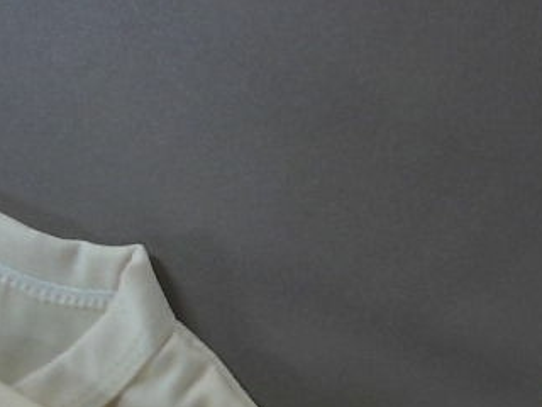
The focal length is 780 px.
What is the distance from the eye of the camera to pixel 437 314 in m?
0.18

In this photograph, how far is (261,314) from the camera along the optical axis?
0.608 feet

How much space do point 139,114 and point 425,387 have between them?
96 millimetres

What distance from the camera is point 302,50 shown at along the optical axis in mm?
194

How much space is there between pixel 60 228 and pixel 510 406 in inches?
4.59

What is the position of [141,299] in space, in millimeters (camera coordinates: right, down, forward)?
(-31, 23, 188)

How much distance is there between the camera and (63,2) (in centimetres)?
20.6

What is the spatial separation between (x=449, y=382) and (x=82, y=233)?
0.316ft

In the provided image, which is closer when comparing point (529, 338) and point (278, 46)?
point (529, 338)

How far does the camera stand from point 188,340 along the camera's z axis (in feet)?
0.61

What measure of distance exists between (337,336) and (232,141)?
0.176 feet

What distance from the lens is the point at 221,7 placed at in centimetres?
19.9

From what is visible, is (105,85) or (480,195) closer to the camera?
(480,195)

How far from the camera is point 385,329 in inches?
7.06

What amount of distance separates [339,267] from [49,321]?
2.91 inches

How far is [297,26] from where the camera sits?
0.640 ft

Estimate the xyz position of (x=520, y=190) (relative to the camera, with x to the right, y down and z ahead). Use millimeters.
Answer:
(57, -3, 179)

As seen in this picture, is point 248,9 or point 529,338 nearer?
point 529,338

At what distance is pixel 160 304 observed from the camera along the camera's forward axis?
7.40 inches

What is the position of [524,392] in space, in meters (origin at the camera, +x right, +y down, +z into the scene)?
(0.057, 0.042, 0.172)

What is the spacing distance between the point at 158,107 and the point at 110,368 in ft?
0.21
